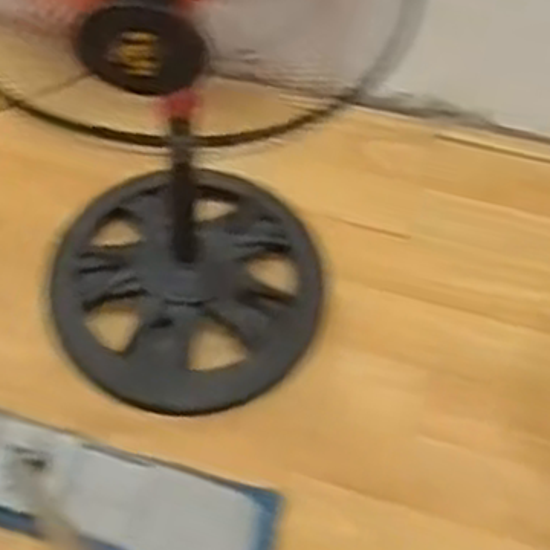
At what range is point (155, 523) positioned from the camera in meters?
1.38

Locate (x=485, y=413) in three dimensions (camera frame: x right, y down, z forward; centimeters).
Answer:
(26.5, 17.3, 149.1)

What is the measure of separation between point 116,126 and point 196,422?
0.42 metres

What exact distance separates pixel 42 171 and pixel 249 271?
1.122ft

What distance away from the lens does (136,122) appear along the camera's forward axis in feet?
4.05

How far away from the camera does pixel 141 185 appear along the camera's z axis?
162.5cm

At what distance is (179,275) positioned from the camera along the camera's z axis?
4.945 ft

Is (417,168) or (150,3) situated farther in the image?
(417,168)

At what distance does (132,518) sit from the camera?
1.38 metres

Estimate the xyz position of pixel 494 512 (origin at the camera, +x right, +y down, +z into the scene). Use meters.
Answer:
(0.260, 0.281, 1.412)

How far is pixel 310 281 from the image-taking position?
61.16 inches

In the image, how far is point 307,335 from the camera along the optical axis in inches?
59.94

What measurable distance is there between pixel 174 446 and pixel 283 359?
0.19m

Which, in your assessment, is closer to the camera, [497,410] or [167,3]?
[167,3]

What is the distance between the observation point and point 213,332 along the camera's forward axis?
148.3 cm

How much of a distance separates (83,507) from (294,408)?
29.4cm

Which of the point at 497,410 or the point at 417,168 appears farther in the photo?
the point at 417,168

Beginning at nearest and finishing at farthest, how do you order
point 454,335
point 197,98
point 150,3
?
point 150,3, point 197,98, point 454,335

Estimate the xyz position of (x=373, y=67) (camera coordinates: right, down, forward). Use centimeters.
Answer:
(8.5, -17.9, 97.7)

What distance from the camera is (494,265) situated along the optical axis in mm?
1619

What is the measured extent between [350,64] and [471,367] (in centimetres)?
66.0

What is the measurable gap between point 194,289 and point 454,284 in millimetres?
368

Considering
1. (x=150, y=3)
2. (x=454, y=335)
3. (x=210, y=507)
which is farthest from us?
(x=454, y=335)
